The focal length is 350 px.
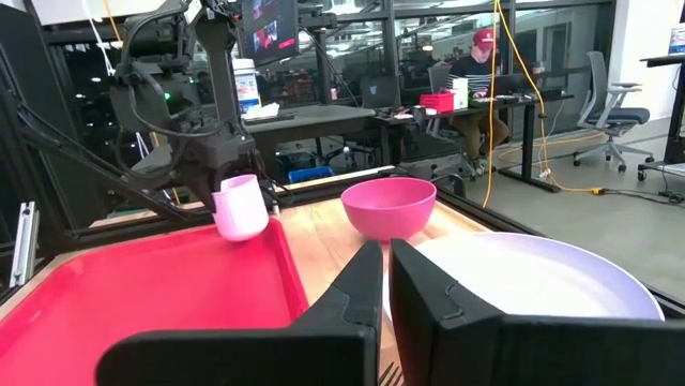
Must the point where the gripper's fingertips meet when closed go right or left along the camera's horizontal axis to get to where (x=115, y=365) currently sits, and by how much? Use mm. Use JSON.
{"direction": "left", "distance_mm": 35}

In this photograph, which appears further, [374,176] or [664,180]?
[664,180]

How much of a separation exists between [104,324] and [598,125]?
14.301 ft

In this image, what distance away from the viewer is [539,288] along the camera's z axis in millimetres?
396

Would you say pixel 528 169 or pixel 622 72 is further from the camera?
pixel 622 72

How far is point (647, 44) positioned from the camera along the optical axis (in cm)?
421.2

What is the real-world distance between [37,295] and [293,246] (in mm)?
356

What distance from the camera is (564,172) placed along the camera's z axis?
379.9 cm

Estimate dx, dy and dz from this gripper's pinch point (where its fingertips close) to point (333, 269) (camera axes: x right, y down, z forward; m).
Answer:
(-0.033, 0.088, 0.379)

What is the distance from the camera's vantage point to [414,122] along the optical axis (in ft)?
8.983

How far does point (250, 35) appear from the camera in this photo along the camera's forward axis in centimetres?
137.9

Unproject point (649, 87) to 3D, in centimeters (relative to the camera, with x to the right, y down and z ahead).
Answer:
(367.2, -130.5, 421.2)

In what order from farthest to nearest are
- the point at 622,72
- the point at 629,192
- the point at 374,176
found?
the point at 622,72, the point at 629,192, the point at 374,176

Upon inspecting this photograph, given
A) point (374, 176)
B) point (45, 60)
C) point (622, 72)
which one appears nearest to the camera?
point (374, 176)

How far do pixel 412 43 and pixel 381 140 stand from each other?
6.046ft

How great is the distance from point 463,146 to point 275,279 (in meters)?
3.347

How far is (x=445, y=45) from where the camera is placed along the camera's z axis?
14.104 ft

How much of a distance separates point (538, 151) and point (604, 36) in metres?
2.096

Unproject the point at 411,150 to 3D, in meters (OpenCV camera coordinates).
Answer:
(0.634, -0.441, 3.543)

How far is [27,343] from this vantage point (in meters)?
0.403

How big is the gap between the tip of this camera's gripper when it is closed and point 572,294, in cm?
37.2

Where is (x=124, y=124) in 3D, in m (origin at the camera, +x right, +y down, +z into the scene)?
(-0.269, -0.083, 0.413)

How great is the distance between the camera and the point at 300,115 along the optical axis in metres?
1.270

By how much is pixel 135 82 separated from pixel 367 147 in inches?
123.30

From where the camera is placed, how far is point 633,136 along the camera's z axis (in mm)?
4117

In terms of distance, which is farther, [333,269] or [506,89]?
[506,89]

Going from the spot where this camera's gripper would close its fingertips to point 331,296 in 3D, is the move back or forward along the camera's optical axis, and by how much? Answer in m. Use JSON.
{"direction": "back", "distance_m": 0.040}
